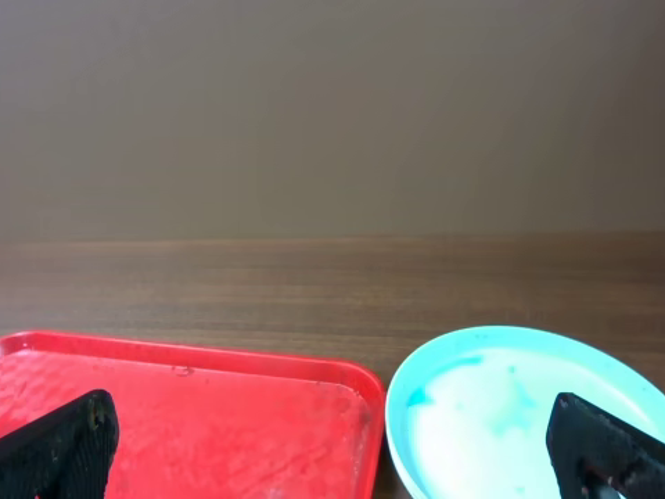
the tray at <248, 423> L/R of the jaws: left
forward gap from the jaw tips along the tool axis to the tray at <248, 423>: 7.1 inches
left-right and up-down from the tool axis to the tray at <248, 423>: 2.5 inches left, 7.5 inches down
